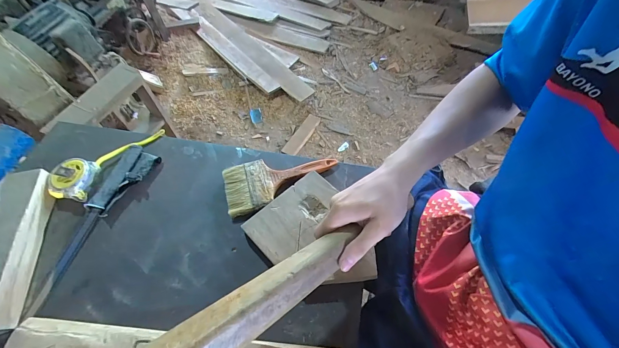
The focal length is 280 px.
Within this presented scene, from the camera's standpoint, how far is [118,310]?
1.254ft

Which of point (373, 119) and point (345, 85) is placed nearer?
point (373, 119)

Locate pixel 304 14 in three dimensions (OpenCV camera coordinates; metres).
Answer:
(-0.037, -1.155, 2.043)

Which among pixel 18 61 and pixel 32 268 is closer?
pixel 32 268

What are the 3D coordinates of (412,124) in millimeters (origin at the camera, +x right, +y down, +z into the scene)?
(546, -263, 1504)

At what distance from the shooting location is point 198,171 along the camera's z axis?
1.650 ft

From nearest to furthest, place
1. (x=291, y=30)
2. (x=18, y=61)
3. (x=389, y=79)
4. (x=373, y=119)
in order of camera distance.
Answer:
1. (x=18, y=61)
2. (x=373, y=119)
3. (x=389, y=79)
4. (x=291, y=30)

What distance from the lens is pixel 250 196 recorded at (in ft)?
1.478

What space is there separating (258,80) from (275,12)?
2.553ft

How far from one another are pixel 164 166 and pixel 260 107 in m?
1.233

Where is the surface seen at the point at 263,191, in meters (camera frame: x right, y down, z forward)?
(-0.075, 0.028, 0.454)

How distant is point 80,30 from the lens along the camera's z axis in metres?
1.078

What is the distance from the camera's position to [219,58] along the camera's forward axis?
1880mm

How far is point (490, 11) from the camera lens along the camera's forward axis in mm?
1434

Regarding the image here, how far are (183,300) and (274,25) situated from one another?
2055 mm

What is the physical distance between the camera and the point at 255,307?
0.908 feet

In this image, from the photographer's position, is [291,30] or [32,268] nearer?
[32,268]

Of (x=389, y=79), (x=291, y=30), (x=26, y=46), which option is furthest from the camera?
(x=291, y=30)

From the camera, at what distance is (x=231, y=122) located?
1619 mm

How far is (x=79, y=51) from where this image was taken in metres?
1.100

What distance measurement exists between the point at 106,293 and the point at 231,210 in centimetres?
20.3

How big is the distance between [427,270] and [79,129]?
0.679 metres

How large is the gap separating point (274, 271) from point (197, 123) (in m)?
1.493
